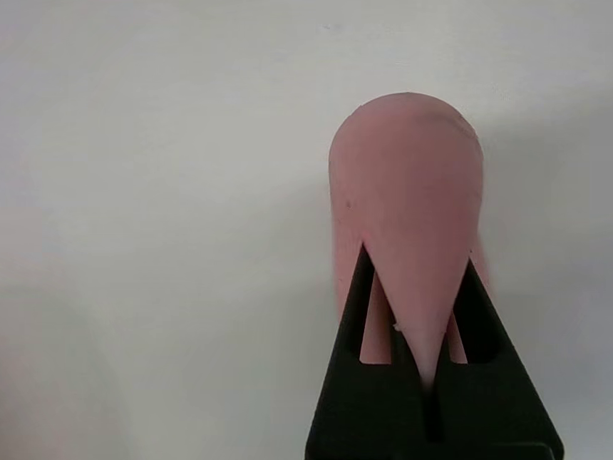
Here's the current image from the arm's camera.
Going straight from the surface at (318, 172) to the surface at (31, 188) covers 13.8cm.
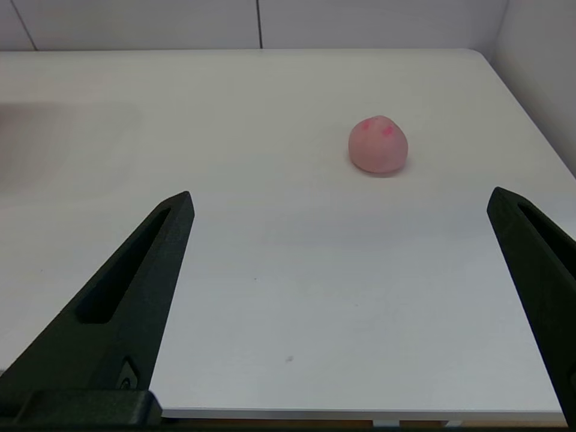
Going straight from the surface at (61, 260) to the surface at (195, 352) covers 15.2cm.
